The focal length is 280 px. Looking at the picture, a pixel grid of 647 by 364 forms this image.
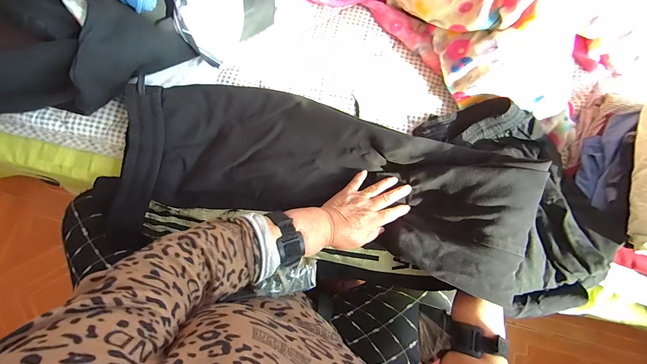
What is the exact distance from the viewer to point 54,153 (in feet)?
1.49

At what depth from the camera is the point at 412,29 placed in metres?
0.49

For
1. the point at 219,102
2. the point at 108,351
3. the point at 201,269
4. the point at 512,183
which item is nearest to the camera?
the point at 108,351

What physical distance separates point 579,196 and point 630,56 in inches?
11.55

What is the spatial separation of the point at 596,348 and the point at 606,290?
1.939ft

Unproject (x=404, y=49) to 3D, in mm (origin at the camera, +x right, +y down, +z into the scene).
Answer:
(148, -241, 509)

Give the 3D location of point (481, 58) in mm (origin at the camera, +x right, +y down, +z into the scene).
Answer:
(240, -187, 422)

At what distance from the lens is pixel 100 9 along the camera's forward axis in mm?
383

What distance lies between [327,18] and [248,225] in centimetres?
41.6

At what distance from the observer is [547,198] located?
1.357 ft

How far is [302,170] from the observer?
0.43 m

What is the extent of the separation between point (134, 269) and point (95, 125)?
1.108ft

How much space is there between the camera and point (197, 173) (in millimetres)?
425

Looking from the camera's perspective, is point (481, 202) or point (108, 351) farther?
point (481, 202)

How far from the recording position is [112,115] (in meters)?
0.45

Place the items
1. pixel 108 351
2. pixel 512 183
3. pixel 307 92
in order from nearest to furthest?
pixel 108 351
pixel 512 183
pixel 307 92

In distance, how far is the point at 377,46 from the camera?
19.95 inches

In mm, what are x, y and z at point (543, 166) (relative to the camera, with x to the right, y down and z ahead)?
(296, -20, 375)

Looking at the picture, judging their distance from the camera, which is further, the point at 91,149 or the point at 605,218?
the point at 91,149

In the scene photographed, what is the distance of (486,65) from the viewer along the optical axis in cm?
42.1

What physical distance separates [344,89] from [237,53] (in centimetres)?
19.5

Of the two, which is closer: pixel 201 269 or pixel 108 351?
pixel 108 351

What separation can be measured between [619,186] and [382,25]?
0.45m
